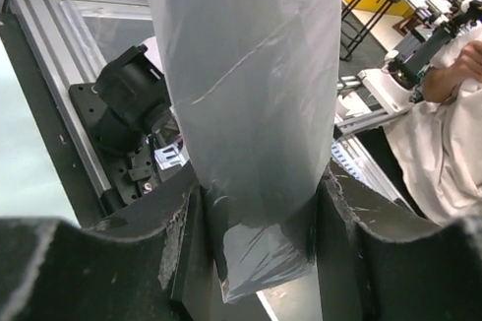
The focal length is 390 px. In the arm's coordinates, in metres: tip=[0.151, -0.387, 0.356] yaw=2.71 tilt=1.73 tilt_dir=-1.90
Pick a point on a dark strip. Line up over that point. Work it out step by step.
Dark strip: pixel (70, 170)
Spot straight below the gripper: below the picture
Gap right in the picture: about -0.075 m
Gap up in the picture: about 0.204 m
Picture right, in the arm's axes = (cos(yaw), sin(yaw)) = (cos(2.71), sin(2.71)) = (-0.908, 0.418)
Picture up, in the arm's axes = (-sin(yaw), cos(yaw)) = (-0.418, -0.908)
Move = gap right * picture right + gap up * picture up = -0.075 * (-0.908, 0.418) + 0.204 * (-0.418, -0.908) = (-0.017, -0.217) m
Target = tip + move = (0.151, -0.387) + (-0.017, -0.217) = (0.134, -0.604) m
Distance to move = sqrt((-0.017)^2 + (-0.217)^2) = 0.218 m
Lined up already (within 0.02 m)? 0.218 >= 0.02, so no
